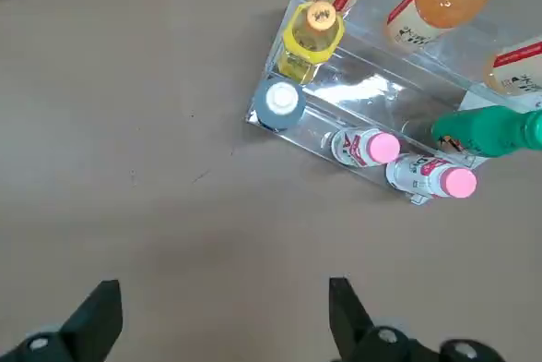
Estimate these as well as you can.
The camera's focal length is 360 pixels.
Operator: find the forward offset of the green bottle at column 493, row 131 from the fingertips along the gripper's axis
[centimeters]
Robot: It's 27.2 cm.
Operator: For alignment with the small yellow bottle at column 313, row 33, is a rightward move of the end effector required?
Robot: yes
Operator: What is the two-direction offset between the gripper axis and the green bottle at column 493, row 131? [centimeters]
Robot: The gripper should go 29.8 cm right and 5.2 cm up.
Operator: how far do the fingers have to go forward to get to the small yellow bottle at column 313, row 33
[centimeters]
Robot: The small yellow bottle at column 313, row 33: 22.2 cm.
